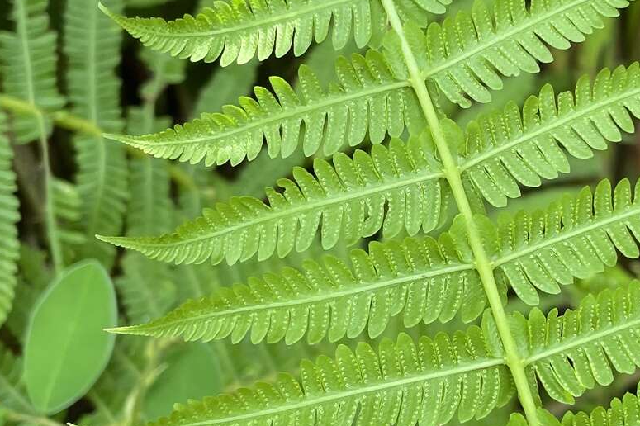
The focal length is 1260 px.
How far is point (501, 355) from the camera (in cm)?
15.8
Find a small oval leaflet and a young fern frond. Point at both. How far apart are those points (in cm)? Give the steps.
Small oval leaflet: at (70, 336), depth: about 21.0 cm
Young fern frond: at (486, 326), depth: about 15.9 cm
Offset across the image: about 6.9 cm
Depth offset = 21.0 - 15.9 = 5.1 cm
Distance = sqrt(offset across the image^2 + depth offset^2) = sqrt(6.9^2 + 5.1^2) = 8.6 cm
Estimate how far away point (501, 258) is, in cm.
15.8
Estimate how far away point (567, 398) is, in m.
0.16
